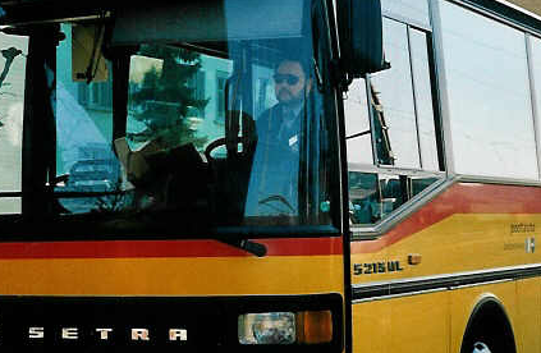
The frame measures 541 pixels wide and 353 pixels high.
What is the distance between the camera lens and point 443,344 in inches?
278

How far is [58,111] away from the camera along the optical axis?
6047 millimetres

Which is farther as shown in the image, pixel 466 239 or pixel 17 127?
pixel 466 239

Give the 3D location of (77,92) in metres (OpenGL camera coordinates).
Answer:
(-0.99, 0.43, -6.03)

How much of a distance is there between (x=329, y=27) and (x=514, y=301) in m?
3.29

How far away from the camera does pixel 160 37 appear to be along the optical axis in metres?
5.88

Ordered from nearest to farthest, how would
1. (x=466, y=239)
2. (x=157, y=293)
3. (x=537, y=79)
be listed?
(x=157, y=293)
(x=466, y=239)
(x=537, y=79)

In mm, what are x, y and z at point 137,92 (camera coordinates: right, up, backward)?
(-670, 421, -5918)

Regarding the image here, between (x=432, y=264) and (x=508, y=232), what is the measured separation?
145cm

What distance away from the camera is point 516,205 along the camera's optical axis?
8468 mm

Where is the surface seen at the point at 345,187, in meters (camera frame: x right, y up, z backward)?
(0.38, -0.06, -5.87)

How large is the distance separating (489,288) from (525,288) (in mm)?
787

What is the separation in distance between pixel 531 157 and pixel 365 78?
2.94 meters

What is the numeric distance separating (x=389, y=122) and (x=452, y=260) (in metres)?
1.16

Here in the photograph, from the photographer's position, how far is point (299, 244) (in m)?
5.63

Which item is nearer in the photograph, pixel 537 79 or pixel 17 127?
pixel 17 127

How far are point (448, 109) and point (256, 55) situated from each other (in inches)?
84.8

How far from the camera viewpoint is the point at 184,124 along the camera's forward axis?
5780mm

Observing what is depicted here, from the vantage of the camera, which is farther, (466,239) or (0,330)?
(466,239)

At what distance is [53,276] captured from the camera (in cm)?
580

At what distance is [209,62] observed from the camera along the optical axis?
576 cm

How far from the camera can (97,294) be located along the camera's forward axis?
5.71 meters

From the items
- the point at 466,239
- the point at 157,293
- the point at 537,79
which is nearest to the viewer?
the point at 157,293
